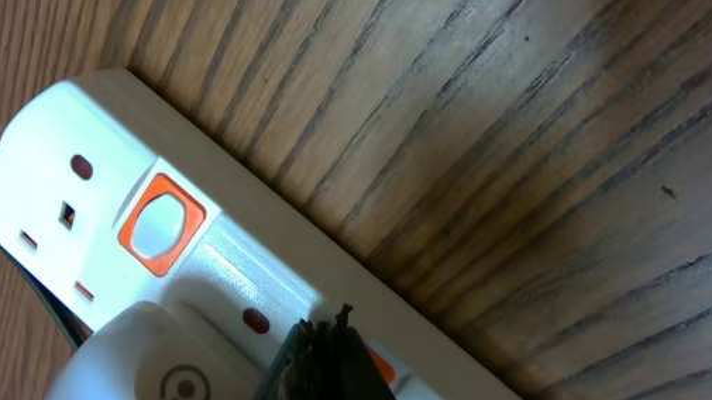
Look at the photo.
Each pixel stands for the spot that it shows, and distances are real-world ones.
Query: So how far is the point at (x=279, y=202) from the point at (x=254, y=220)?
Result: 1.1 centimetres
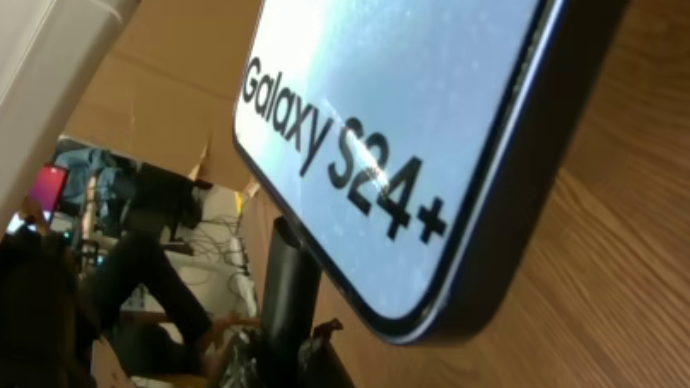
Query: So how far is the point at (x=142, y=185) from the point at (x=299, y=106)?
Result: 369.0 centimetres
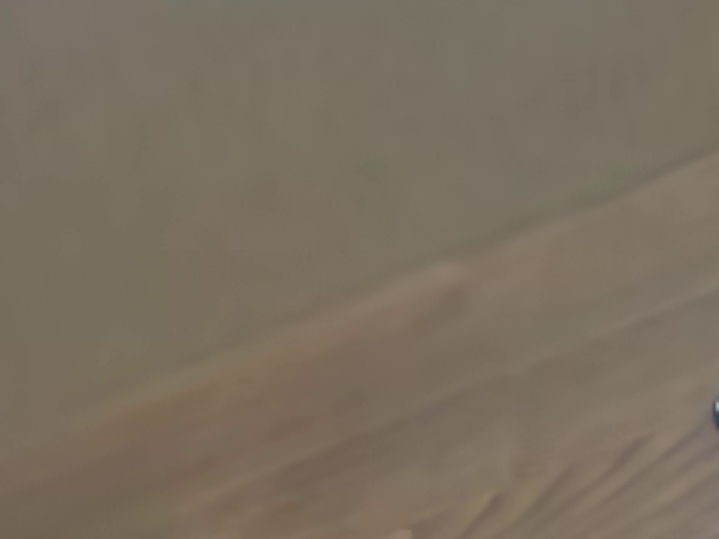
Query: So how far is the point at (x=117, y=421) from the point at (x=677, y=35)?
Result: 42.2 centimetres
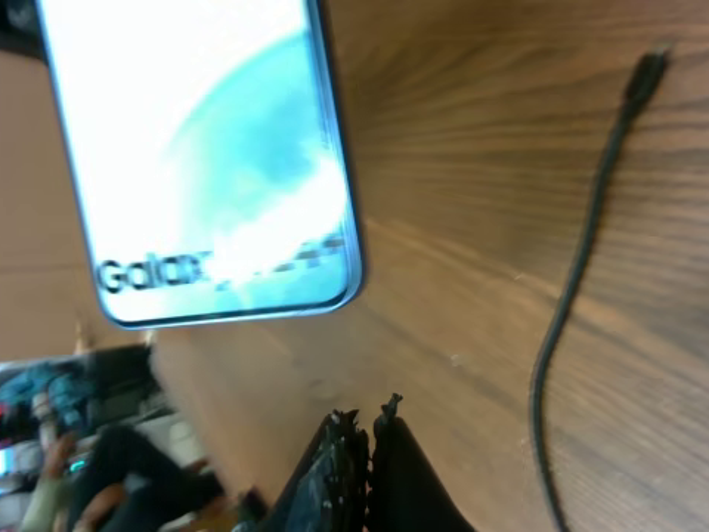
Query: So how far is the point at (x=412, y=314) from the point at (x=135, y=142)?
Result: 24.7 centimetres
